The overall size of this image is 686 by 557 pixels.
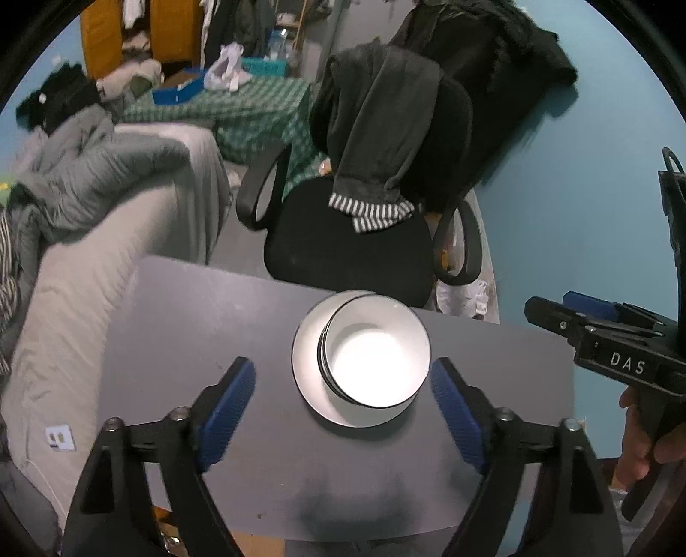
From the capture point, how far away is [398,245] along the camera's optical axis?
0.705m

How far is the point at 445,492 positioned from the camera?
287 mm

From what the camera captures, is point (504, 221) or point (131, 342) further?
point (504, 221)

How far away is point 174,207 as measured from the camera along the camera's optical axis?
0.691 meters

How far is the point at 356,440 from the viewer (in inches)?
11.87

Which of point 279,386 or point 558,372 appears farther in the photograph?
point 558,372

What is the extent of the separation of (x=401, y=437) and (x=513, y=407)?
234 millimetres

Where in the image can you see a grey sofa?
(86,266)

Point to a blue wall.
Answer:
[579,193]

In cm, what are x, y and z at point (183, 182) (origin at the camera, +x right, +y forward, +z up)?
(-53.0, 71.1, 35.4)

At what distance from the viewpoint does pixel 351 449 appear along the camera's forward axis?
295mm

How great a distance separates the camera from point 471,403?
0.085 meters

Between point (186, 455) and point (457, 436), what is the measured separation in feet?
0.327

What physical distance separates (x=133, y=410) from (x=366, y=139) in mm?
763

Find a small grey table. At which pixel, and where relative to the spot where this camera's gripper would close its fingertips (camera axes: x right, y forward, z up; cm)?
[193,334], offset (-19.7, 17.5, -2.7)

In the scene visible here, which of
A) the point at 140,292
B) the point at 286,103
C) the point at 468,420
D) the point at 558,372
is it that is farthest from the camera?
the point at 286,103

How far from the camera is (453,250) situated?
3.691 ft

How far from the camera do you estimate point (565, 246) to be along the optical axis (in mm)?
518

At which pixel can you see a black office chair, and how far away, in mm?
(347, 249), 667 mm

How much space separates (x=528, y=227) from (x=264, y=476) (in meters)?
0.914

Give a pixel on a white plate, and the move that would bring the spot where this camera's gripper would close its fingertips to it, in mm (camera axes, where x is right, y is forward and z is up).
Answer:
(305, 364), offset (-41, 154, -51)

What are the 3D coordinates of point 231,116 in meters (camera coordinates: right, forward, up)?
(-0.548, 1.014, 0.852)
